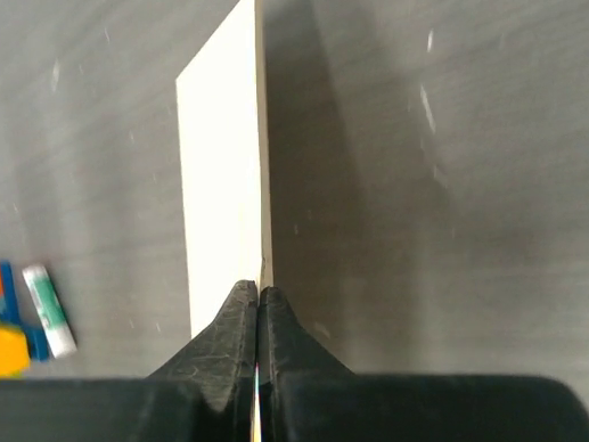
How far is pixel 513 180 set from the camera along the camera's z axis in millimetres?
177

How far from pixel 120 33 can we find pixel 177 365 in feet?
0.944

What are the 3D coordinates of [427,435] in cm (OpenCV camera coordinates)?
(0.9, 1.4, 3.2)

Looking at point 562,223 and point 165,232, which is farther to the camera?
point 165,232

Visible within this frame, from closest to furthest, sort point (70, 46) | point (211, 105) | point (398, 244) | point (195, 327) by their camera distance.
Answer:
point (398, 244) → point (211, 105) → point (195, 327) → point (70, 46)

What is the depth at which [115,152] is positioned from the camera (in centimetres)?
33.8

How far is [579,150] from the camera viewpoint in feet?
0.534

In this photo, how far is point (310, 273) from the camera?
0.792ft

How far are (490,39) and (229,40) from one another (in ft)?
0.371

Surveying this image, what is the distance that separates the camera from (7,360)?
43.8 centimetres

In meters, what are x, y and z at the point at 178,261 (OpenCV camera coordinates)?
(-0.074, 0.026, 0.309)

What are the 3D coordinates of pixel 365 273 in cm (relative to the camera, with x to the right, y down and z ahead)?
(3.1, 2.4, 22.1)

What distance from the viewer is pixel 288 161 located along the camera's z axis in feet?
0.787

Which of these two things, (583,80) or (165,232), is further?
(165,232)

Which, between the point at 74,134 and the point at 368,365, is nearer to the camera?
the point at 368,365

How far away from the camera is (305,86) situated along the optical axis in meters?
0.227

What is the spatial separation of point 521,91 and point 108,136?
0.267 meters

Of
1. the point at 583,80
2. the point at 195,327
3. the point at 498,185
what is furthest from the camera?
the point at 195,327

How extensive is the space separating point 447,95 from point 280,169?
0.088m

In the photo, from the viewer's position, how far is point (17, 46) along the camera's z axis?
1.354 ft

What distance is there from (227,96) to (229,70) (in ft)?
0.039

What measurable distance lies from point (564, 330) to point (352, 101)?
4.68 inches

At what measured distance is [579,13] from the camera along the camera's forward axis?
157 mm
